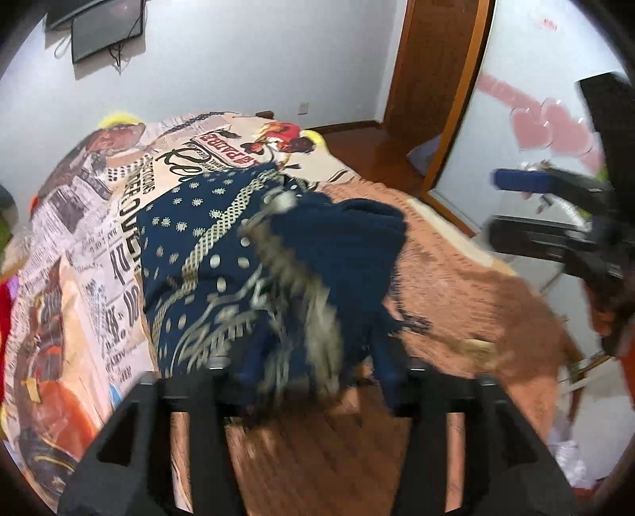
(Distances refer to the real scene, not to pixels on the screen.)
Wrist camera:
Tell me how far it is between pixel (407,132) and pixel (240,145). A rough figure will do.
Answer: Around 1902 mm
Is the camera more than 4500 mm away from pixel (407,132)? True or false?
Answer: False
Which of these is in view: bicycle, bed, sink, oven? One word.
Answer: Bed
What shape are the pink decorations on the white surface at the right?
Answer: They are heart-shaped.
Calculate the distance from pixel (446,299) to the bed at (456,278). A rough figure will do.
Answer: Around 41 mm
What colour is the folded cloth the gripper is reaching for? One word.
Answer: Blue
